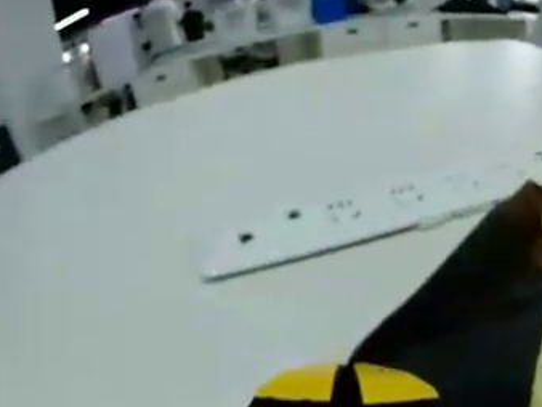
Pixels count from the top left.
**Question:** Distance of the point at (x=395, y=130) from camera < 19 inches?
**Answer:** Yes.

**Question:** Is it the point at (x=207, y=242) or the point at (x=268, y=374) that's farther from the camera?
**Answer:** The point at (x=207, y=242).

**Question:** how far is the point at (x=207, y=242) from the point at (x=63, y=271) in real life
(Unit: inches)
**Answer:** ~5.4 inches.

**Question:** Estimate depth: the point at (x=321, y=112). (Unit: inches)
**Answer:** ~14.9 inches.

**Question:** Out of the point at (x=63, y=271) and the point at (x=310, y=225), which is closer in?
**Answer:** The point at (x=310, y=225).

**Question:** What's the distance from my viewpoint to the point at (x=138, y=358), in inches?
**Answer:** ~5.9 inches.

